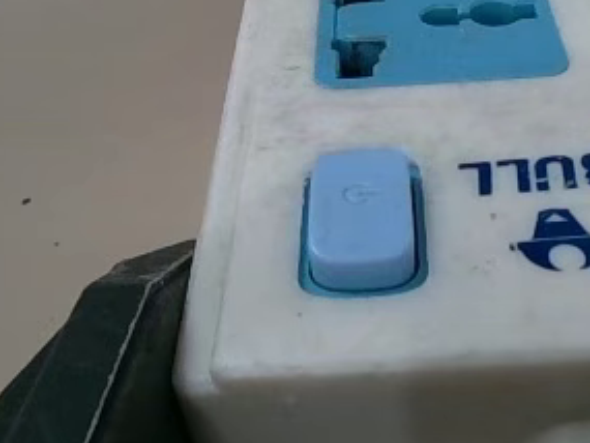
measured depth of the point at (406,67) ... 102mm
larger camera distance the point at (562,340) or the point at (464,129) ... The point at (464,129)
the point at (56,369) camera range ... 70mm
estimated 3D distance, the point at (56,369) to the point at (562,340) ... 43mm
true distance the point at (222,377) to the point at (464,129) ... 40mm
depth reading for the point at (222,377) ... 73mm
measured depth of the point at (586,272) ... 75mm
